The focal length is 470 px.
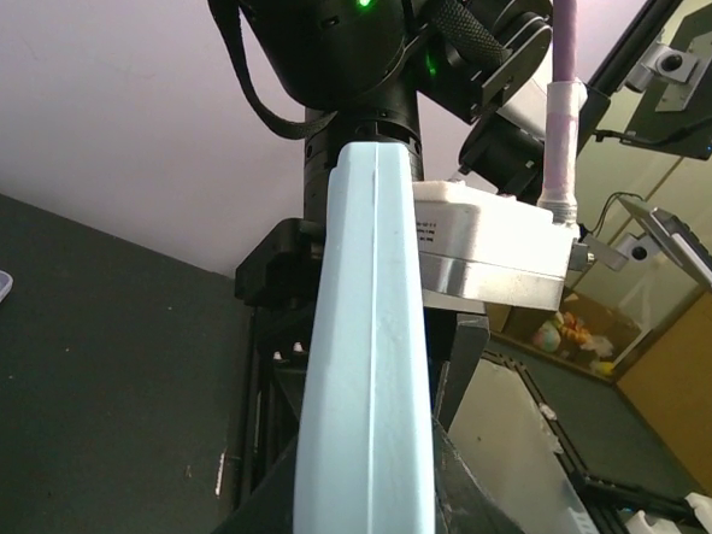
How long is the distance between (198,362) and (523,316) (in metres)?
3.09

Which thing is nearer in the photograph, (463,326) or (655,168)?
(463,326)

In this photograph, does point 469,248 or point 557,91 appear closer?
point 469,248

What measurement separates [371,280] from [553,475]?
2.600 feet

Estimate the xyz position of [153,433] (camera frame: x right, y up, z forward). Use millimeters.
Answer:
(-189, -155, 443)

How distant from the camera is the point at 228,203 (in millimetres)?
728

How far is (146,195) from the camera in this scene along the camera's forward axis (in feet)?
2.31

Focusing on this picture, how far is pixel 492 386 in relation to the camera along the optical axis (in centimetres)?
86.2

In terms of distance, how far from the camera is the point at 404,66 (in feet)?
0.73

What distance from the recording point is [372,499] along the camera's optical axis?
4.4 cm

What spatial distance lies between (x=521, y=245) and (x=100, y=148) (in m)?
0.69

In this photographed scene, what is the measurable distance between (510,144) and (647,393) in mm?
3684

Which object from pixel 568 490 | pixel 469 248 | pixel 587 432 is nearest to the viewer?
pixel 469 248

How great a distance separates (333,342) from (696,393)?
12.681ft

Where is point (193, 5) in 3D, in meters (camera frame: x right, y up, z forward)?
(-0.203, 0.326, 0.591)

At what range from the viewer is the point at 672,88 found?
2.287ft

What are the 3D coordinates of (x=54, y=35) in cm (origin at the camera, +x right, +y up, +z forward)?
(-37.2, 28.6, 58.9)

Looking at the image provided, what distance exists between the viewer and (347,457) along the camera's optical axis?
47mm

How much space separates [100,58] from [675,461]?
377.7cm

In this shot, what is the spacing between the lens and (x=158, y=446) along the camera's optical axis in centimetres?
43.4

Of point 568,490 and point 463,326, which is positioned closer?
point 463,326

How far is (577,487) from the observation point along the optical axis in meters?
0.72

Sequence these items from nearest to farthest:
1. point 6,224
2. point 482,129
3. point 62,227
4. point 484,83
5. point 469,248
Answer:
point 469,248
point 484,83
point 482,129
point 6,224
point 62,227
